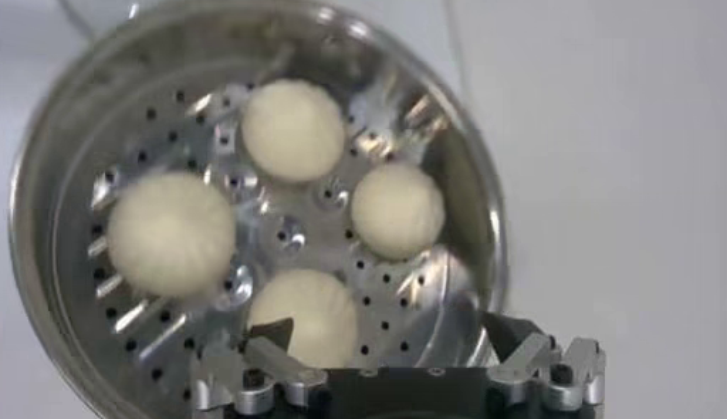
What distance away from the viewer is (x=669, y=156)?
1.395ft

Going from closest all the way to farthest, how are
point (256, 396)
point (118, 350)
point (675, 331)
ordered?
point (256, 396) → point (118, 350) → point (675, 331)

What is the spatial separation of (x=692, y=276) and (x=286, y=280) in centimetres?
35.8

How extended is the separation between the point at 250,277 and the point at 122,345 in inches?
3.42

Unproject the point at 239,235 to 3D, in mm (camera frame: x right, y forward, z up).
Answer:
(-87, 329, -18)

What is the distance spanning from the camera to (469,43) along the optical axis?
0.671 metres

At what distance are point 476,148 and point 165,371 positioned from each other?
0.269m

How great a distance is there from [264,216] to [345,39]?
14.3 centimetres

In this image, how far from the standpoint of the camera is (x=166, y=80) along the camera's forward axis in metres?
0.341

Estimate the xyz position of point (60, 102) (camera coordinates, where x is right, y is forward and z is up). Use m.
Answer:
(-0.158, 0.244, 0.055)

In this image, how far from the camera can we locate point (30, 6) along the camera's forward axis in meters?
0.476

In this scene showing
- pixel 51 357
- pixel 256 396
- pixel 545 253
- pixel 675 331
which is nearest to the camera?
pixel 256 396

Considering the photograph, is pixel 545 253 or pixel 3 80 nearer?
pixel 3 80

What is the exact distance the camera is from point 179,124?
1.105ft

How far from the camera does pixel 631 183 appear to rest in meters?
0.454

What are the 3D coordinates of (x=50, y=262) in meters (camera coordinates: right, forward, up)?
(-0.172, 0.257, -0.029)

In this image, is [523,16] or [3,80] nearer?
[3,80]

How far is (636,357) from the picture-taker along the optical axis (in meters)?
0.431

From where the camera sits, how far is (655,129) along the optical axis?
43.6cm

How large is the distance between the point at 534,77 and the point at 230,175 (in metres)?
0.400

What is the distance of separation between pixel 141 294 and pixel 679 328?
17.30 inches

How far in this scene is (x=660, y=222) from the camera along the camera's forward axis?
16.84 inches

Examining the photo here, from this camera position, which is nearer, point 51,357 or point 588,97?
point 51,357
